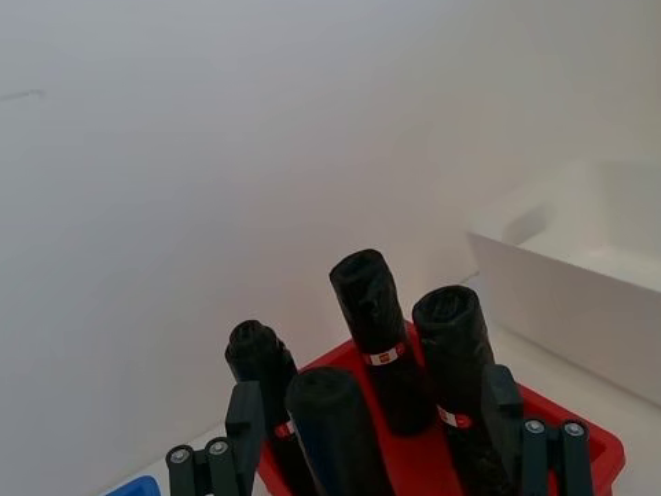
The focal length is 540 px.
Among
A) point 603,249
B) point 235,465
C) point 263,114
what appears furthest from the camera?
point 603,249

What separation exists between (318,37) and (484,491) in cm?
41.1

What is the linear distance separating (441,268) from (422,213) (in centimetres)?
7.8

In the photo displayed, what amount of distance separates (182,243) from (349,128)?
0.665 ft

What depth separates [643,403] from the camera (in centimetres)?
42.5

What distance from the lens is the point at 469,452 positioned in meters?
0.346

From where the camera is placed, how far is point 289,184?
538mm

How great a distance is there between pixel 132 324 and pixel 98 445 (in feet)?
0.385

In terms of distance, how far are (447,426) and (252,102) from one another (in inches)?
12.92

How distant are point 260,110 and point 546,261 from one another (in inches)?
11.37

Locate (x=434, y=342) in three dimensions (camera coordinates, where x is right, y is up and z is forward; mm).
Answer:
(61, -55, 316)

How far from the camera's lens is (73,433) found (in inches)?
19.69

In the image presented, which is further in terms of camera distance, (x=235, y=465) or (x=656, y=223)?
(x=656, y=223)

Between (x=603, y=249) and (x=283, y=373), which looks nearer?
(x=283, y=373)

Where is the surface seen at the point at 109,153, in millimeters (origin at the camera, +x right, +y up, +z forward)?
(-186, 80, 458)

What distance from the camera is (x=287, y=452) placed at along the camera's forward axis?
39.4cm

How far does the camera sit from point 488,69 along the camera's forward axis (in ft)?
2.027

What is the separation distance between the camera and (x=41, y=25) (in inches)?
16.32

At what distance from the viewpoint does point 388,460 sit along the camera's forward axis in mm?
454

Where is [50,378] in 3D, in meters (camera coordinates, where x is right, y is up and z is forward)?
(-0.241, -0.112, 0.479)

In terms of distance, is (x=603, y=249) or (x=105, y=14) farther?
(x=603, y=249)

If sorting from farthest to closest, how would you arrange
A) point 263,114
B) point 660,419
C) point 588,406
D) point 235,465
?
point 263,114 > point 588,406 > point 660,419 > point 235,465

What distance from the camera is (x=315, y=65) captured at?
52.1 cm
